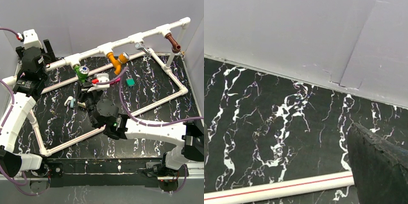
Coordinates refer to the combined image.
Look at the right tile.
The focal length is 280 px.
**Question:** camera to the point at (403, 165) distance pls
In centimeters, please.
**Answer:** 8.9

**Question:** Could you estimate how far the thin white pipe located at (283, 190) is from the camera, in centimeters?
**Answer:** 47.7

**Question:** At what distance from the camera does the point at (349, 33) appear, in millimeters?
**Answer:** 526

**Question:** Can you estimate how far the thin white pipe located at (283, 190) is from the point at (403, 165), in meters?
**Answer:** 0.415

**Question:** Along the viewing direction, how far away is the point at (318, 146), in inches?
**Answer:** 21.8

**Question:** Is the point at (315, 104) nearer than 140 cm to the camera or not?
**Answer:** yes

